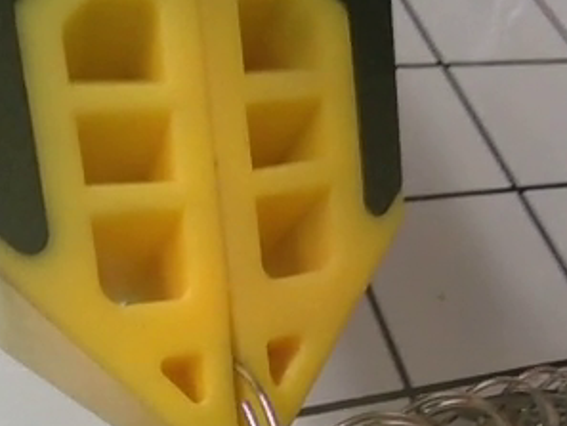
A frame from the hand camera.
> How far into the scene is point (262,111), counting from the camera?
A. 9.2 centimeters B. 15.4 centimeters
A
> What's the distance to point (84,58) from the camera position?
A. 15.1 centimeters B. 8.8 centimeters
B
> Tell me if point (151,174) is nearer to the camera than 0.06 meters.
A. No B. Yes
A
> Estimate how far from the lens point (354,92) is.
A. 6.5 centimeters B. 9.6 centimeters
B
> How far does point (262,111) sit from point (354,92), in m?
0.012 meters
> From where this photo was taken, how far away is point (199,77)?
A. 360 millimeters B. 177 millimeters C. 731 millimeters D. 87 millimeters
D
